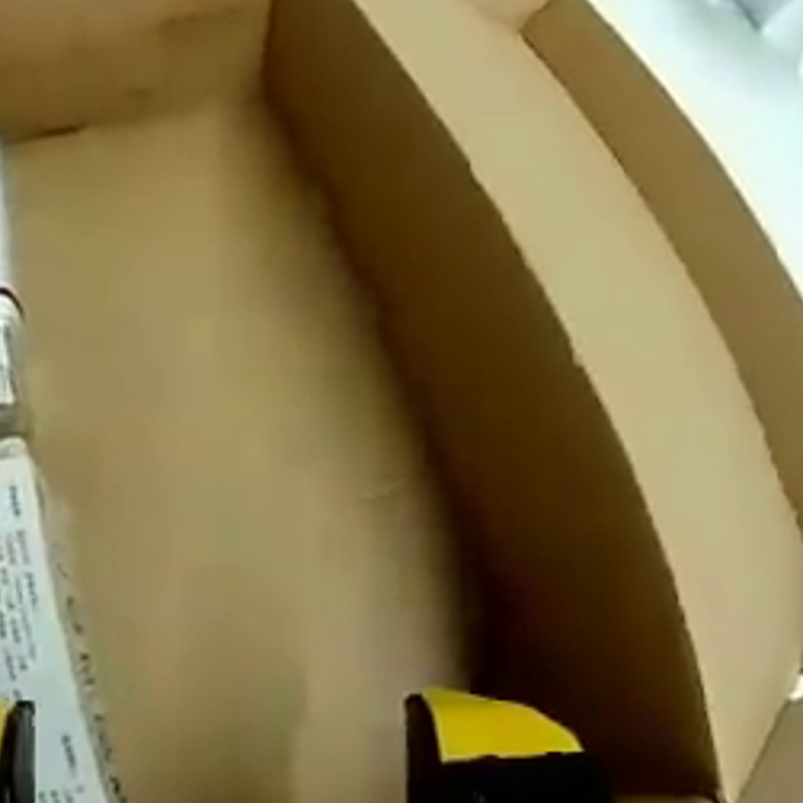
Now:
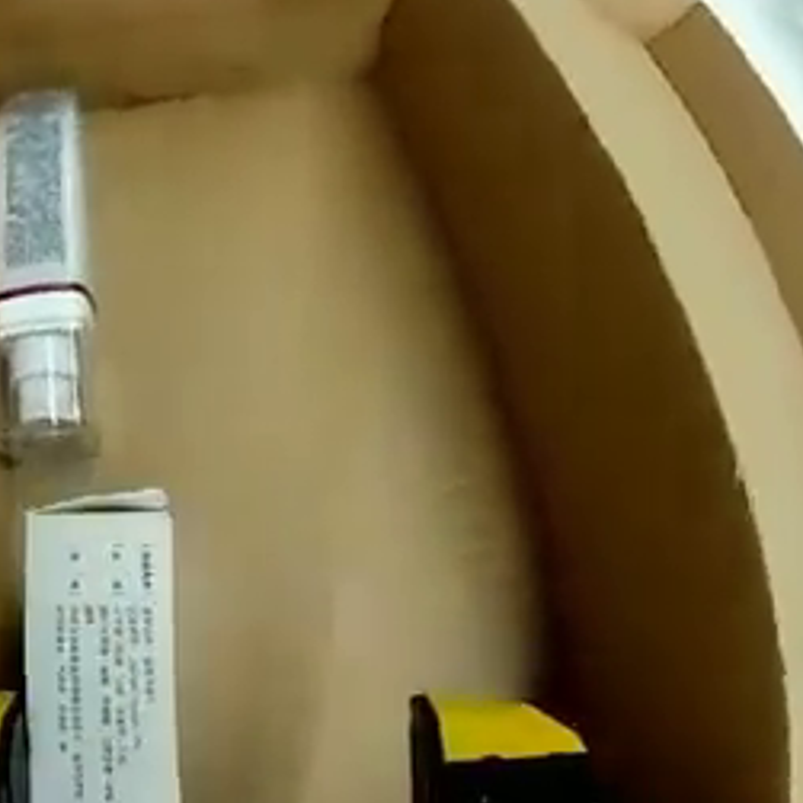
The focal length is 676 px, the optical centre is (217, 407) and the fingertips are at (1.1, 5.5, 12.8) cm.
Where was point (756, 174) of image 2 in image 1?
[636, 140]
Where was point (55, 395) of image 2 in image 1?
out of view
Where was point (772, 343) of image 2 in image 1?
[667, 294]
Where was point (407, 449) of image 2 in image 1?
[316, 417]
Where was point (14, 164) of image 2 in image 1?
out of view
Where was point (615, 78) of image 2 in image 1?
[482, 66]
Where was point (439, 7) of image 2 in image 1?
[306, 19]
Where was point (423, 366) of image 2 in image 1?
[325, 342]
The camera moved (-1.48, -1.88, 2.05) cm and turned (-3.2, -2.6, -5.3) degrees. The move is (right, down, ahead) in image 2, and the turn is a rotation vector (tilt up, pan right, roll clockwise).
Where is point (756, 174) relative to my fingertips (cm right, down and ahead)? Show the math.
Same point in image 1: (636, 140)
Lens distortion: too large to triangulate
Depth by eye: about 19.2 cm
Right of the camera: about 21.4 cm
Down from the camera: about -9.3 cm
From the fingertips = (right, down, depth) - fingertips = (21.4, -9.3, 19.2) - (1.1, 5.5, 12.8) = (20.3, -14.8, 6.4) cm
Is that point where the fingertips would close? no
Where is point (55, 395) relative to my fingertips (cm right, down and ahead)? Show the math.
Same point in image 1: out of view, so can't triangulate
Depth by eye: about 17.3 cm
Right of the camera = (x - centre x) * depth / focal length = (55 - 217) * 17.3 / 676 = -4.1 cm
Down from the camera = (y - centre y) * depth / focal length = (395 - 407) * 17.3 / 676 = -0.3 cm
From the fingertips = (right, down, depth) - fingertips = (-4.1, -0.3, 17.3) - (1.1, 5.5, 12.8) = (-5.2, -5.8, 4.5) cm
Is that point where the fingertips would close? no
